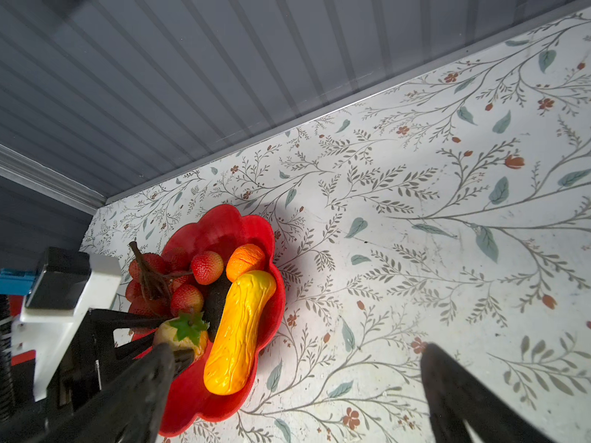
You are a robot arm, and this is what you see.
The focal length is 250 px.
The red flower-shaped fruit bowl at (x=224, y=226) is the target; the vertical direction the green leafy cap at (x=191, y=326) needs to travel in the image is up.
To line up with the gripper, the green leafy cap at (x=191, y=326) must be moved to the right in this image.
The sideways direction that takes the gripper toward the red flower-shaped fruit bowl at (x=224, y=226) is left.
